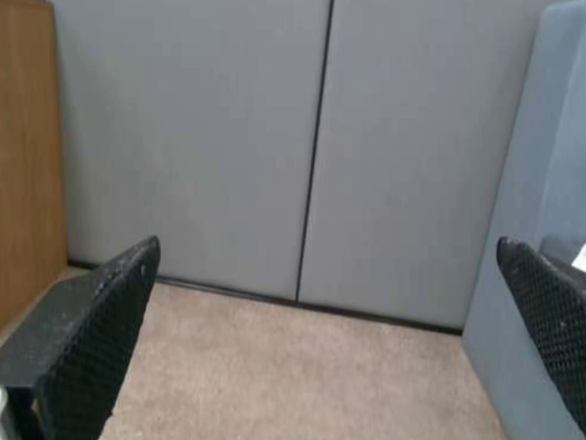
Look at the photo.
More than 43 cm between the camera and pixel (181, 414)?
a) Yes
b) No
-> a) Yes
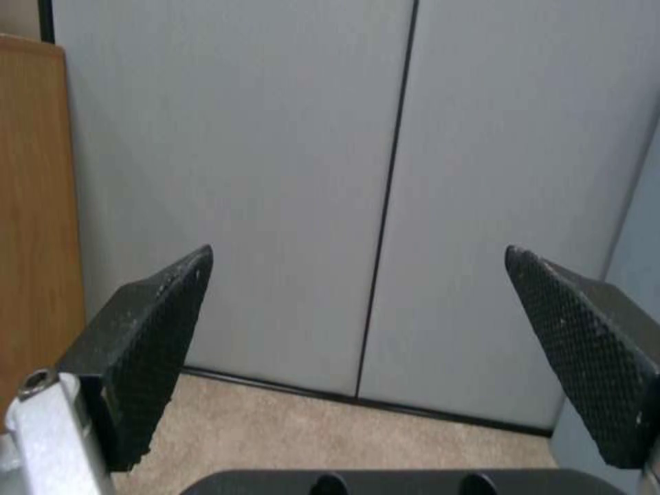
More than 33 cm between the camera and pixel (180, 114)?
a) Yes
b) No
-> a) Yes
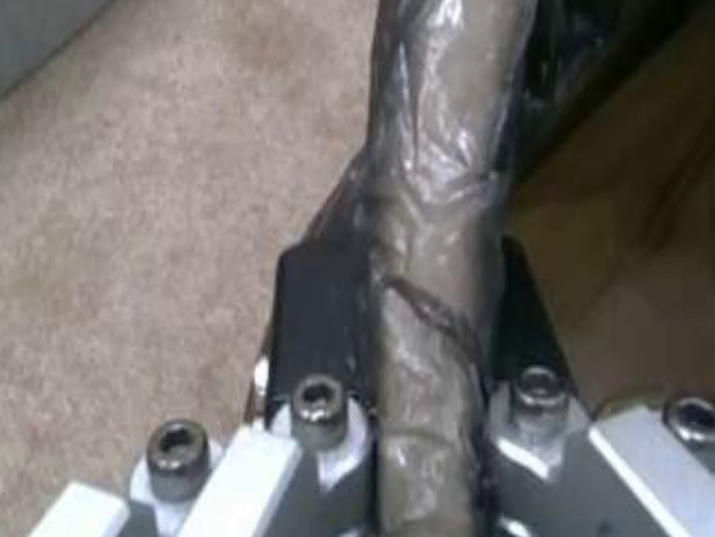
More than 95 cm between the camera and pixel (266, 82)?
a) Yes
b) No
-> b) No
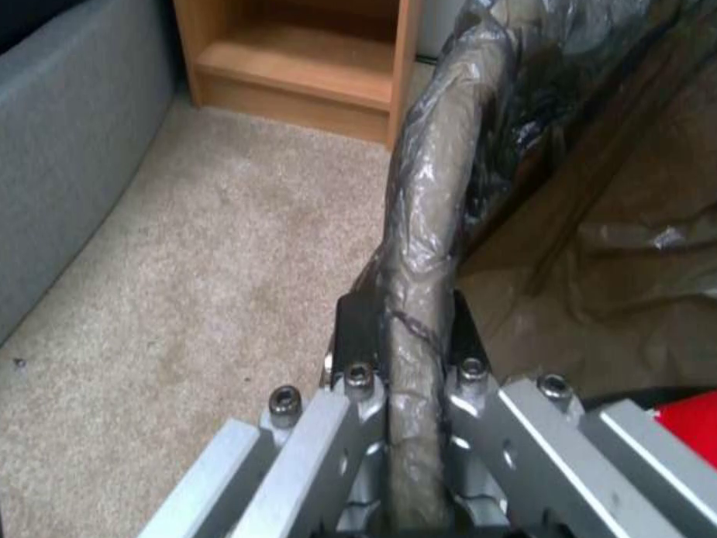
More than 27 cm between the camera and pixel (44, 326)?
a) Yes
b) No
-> a) Yes
